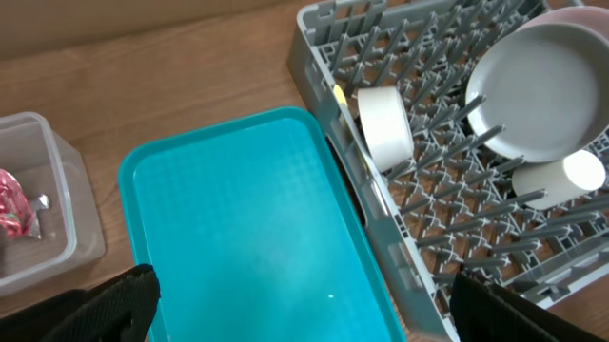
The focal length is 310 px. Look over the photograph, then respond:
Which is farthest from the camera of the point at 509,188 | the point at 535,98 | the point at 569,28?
the point at 509,188

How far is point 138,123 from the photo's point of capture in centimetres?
47.4

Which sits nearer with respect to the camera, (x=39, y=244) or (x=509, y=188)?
(x=39, y=244)

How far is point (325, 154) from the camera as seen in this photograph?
47.7 centimetres

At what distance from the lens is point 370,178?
394 millimetres

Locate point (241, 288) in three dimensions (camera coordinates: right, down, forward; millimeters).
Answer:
(-86, 157, 415)

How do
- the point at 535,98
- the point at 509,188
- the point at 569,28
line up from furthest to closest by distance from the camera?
the point at 509,188, the point at 535,98, the point at 569,28

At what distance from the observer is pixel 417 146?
1.645 ft

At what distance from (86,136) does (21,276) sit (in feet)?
0.732

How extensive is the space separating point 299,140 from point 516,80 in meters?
0.333

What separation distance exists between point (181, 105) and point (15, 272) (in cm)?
30.7

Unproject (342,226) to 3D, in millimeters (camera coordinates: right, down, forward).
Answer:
(54, 81, 457)

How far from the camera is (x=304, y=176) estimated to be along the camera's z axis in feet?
1.555

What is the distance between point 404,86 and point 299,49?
19.4 cm

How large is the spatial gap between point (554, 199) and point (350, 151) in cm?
29.7

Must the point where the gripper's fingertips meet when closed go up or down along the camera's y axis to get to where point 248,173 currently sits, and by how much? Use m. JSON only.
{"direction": "up", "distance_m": 0.031}

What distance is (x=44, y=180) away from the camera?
1.412 feet

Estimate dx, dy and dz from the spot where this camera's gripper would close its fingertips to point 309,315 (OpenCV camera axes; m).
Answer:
(0.007, 0.159, 0.317)

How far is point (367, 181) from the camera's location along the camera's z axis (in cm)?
40.5

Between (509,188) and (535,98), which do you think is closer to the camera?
(535,98)

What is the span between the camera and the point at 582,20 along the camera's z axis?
0.395m

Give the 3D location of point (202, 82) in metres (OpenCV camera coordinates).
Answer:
(-0.170, -0.148, 0.510)

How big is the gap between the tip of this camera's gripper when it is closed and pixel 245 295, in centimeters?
35.3

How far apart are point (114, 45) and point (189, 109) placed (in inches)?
7.03

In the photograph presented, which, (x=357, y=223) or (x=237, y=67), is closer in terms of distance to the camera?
(x=357, y=223)

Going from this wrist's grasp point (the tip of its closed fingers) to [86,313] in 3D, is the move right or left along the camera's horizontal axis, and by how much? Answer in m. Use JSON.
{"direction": "left", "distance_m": 0.046}

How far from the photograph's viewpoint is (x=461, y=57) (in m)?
0.572
